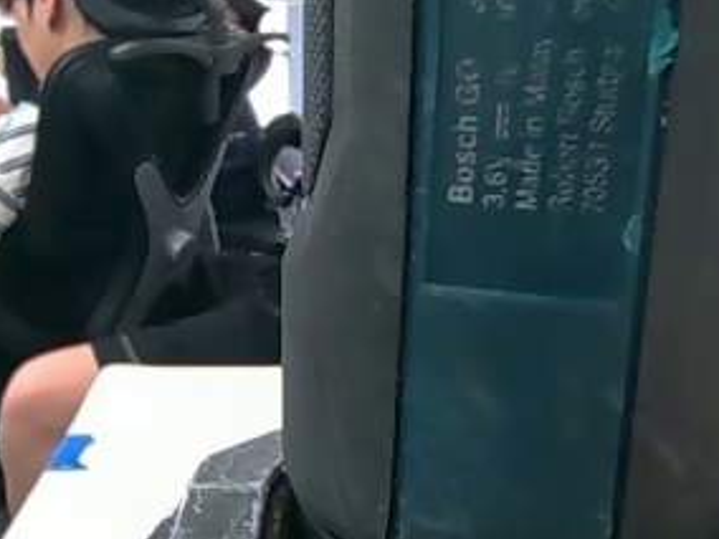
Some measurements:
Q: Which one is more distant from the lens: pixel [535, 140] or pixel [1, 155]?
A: Pixel [1, 155].
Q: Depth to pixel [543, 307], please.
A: 2.4 inches.
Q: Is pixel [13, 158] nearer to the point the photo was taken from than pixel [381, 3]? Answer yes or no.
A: No.
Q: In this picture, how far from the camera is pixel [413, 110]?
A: 2.4 inches.
